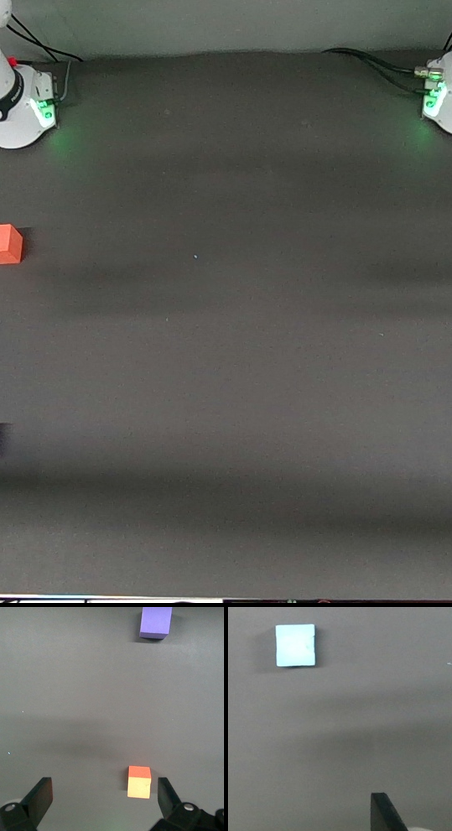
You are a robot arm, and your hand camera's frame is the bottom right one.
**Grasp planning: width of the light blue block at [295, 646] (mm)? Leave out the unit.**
61

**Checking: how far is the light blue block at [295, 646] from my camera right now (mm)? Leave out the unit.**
474

